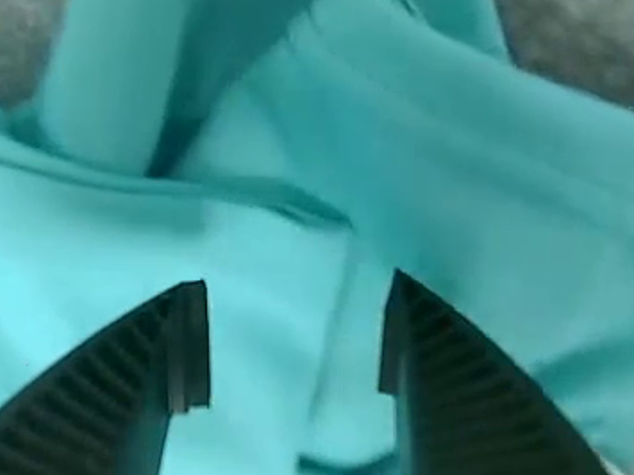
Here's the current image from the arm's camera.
Let me check the distance from the teal shirt at [543, 202] to point [331, 59].
1. 188 millimeters
2. 414 millimeters
3. 86 millimeters
4. 39 millimeters
4
Estimate the distance between the camera and point [425, 231].
1. 58 millimeters
2. 87 millimeters
3. 131 millimeters
3
Relative to the camera, is point [440, 399] nearer than the teal shirt at [543, 202]?
1. Yes
2. No
1
Measure how far point [581, 222] and point [613, 329] are from each other.
21 millimeters
